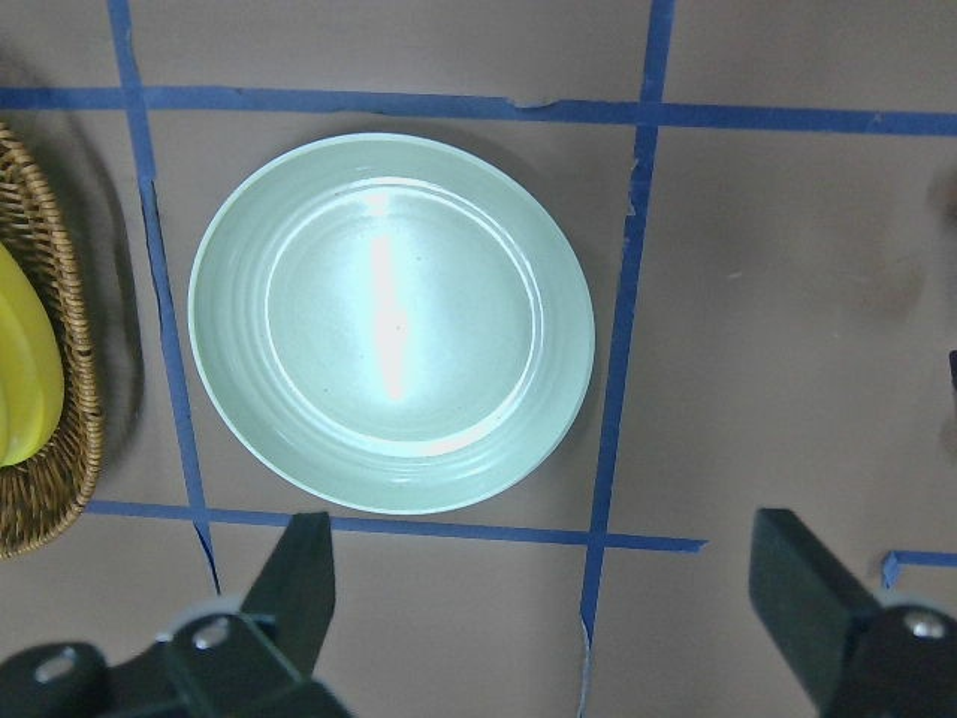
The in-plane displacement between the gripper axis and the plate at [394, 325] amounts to 65 mm to the left and 13 mm up.
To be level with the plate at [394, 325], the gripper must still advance 202 mm.
